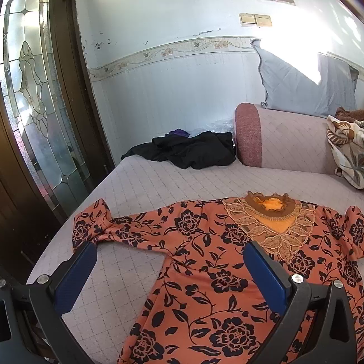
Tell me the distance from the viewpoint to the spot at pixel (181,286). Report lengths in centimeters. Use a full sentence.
From the lens, the spot at pixel (181,286) is about 27.5 centimeters away.
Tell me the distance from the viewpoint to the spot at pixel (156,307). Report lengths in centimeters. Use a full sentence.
From the lens, the spot at pixel (156,307) is about 23.6 centimeters away.
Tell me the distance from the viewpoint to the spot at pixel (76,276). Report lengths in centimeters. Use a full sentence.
From the lens, the spot at pixel (76,276) is about 7.2 centimeters away.
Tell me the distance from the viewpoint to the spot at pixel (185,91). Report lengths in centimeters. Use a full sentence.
From the lens, the spot at pixel (185,91) is about 88.5 centimeters away.
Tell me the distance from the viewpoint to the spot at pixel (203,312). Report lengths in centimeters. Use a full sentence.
From the lens, the spot at pixel (203,312) is about 22.5 centimeters away.
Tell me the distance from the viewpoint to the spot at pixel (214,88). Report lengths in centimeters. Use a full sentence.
From the lens, the spot at pixel (214,88) is about 83.5 centimeters away.
